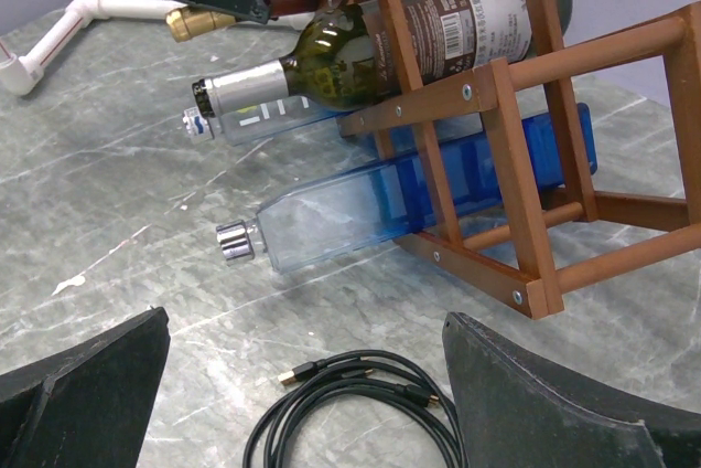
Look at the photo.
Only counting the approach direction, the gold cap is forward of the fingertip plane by 38.4 cm.
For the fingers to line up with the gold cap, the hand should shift 12.0 cm left.
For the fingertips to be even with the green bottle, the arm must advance 25.1 cm.
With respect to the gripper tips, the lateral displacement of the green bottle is 1.6 cm right.
